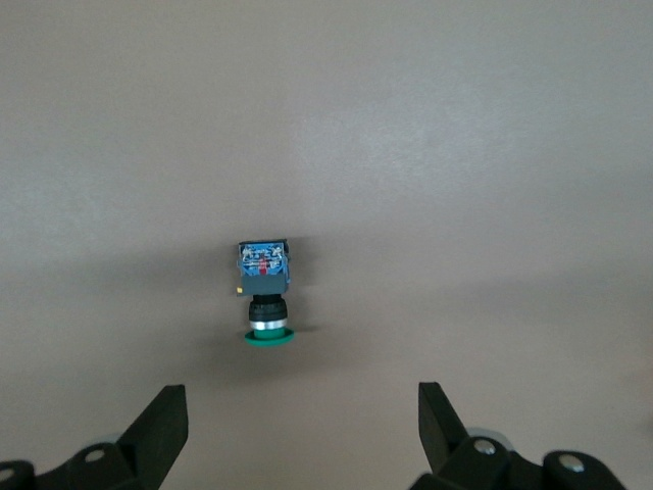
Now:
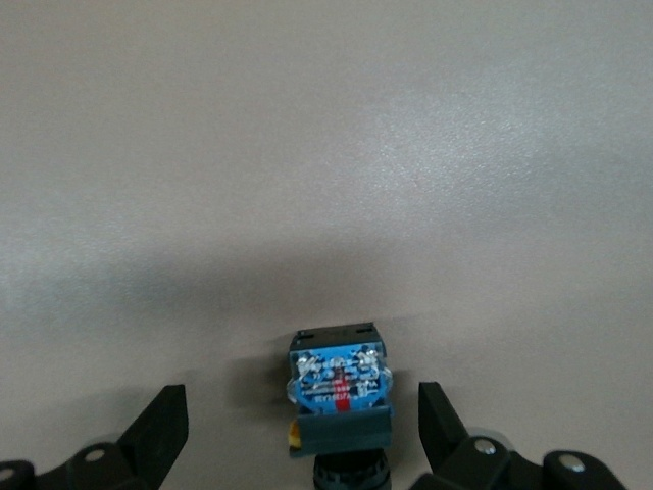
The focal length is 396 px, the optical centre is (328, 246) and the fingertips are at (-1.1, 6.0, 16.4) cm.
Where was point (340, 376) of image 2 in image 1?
[262, 257]
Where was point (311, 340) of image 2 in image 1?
[249, 241]
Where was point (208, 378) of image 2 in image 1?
[185, 254]
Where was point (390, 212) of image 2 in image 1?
[299, 181]
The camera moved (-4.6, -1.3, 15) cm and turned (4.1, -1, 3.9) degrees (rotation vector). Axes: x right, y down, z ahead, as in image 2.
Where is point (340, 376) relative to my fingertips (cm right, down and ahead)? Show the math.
Match in image 1: (262, 257)
Lens distortion: small
Corrected for the turn = (262, 257) rotated by (-4.1, 1, -3.9) degrees = (271, 290)
Shift in y = 290 - 376 = -86 px
Pixels from centre = 290 - 246 = 44 px
Depth = (focal length * move down - pixels from centre * move ahead) / shift = (396 * (-1.3) - 44 * 15) / (-86) = (-514.8 - 660) / (-86) = -1174.8 / (-86) = 13.7 cm
Right of the camera = (x - centre x) * depth / focal length = (340 - 328) * 13.7 / 396 = 0.4 cm
Down from the camera = (y - centre y) * depth / focal length = (376 - 246) * 13.7 / 396 = 4.5 cm
From the fingertips = (right, down, depth) - fingertips = (0.4, 4.5, 13.7) - (-1.1, 6.0, 16.4) = (1.5, -1.5, -2.7) cm
Is that point where the fingertips would close? maybe
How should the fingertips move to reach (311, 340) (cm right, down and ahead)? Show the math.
Match in image 1: (249, 241)
Lens distortion: small
Corrected for the turn = (249, 241) rotated by (-4.1, 1, -3.9) degrees = (257, 274)
Shift in y = 274 - 340 = -66 px
Pixels from centre = 274 - 246 = 28 px
Depth = (focal length * move down - pixels from centre * move ahead) / shift = (396 * (-1.3) - 28 * 15) / (-66) = (-514.8 - 420) / (-66) = -934.8 / (-66) = 14.2 cm
Right of the camera = (x - centre x) * depth / focal length = (311 - 328) * 14.2 / 396 = -0.6 cm
Down from the camera = (y - centre y) * depth / focal length = (340 - 246) * 14.2 / 396 = 3.4 cm
From the fingertips = (right, down, depth) - fingertips = (-0.6, 3.4, 14.2) - (-1.1, 6.0, 16.4) = (0.5, -2.6, -2.2) cm
Is that point where the fingertips would close? no
